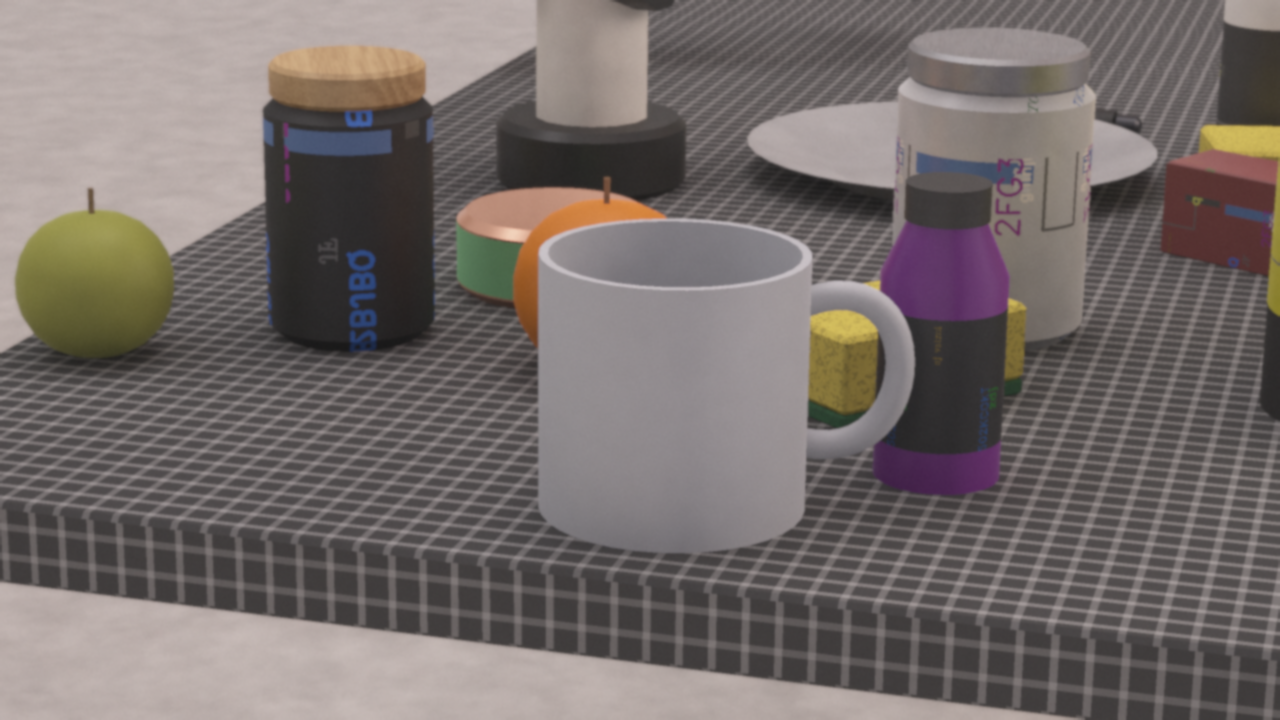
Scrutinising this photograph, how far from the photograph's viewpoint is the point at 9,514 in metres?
0.946

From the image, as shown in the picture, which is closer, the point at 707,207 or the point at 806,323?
the point at 806,323

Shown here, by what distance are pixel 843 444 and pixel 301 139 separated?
274 millimetres

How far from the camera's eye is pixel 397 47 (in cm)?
534.6

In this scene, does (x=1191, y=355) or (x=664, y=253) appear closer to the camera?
(x=664, y=253)

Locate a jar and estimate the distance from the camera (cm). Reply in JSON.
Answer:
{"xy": [349, 197], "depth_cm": 109.3}

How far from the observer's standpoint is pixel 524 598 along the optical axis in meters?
0.900

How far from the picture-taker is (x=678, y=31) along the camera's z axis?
1.798 meters

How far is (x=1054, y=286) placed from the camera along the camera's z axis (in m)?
1.121

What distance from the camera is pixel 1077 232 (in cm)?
112.4

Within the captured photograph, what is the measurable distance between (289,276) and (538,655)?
1471mm

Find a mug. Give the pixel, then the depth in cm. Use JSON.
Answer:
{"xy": [690, 382], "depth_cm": 89.2}

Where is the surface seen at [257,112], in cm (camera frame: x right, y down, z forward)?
(-65.9, -42.6, 477.0)

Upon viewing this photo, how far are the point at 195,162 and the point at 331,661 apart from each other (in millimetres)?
2014

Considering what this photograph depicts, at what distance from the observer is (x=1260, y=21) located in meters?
1.377

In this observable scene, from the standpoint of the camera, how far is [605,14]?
1.347 meters

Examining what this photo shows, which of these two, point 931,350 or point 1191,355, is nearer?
point 931,350

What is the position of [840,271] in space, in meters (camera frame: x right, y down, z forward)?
(0.090, -0.040, 1.243)

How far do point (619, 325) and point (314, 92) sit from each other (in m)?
0.248
